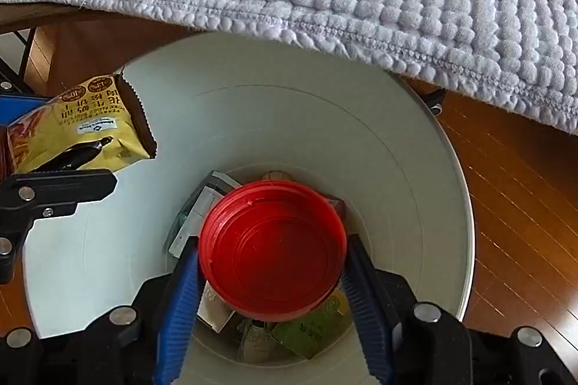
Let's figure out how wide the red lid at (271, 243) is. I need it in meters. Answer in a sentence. The estimated width of the red lid at (271, 243) is 0.047 meters.
